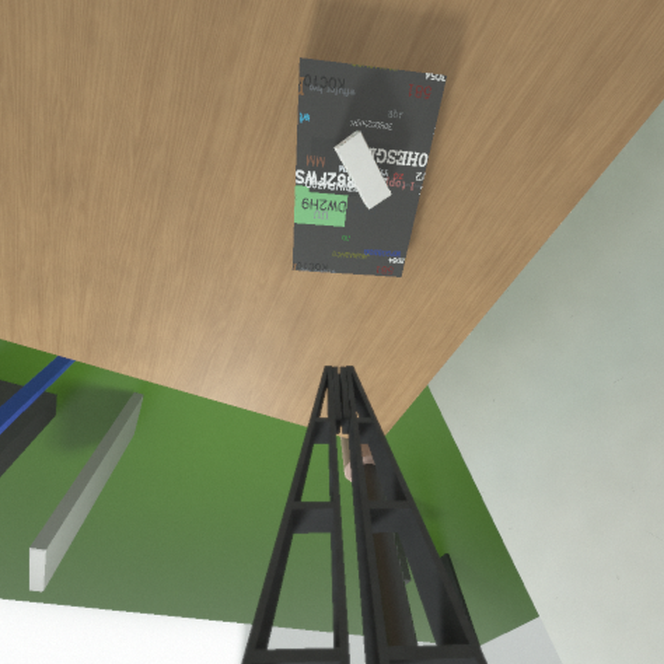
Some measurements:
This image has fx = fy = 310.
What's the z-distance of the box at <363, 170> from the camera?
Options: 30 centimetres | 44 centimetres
30 centimetres
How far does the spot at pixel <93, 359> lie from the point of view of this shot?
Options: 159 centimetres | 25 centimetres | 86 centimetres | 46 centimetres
46 centimetres
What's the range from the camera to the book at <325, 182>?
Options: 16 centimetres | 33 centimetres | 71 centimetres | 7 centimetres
33 centimetres
